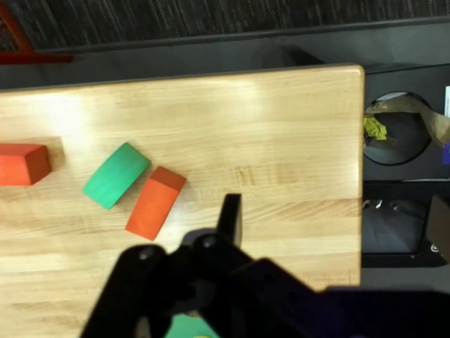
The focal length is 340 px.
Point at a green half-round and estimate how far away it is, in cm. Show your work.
Location: (116, 176)
Edges: (93, 200), (138, 151)
Apparent size = √((138 - 93)² + (200 - 151)²) = 67 px
Actual size ≈ 7.2 cm
Depth = focal length · actual size / apparent size = 340 · 7.2 / 67 = 36.5 cm
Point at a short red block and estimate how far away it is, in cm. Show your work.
Location: (156, 202)
Edges: (138, 234), (171, 171)
Apparent size = √((171 - 138)² + (234 - 171)²) = 71 px
Actual size ≈ 8.1 cm
Depth = focal length · actual size / apparent size = 340 · 8.1 / 71 = 38.8 cm
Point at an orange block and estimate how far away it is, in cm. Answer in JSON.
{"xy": [4, 164], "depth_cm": 36.4}
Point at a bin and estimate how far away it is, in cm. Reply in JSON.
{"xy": [394, 261], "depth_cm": 102.7}
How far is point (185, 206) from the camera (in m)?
0.421
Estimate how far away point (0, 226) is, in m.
0.430
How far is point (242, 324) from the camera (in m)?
0.097
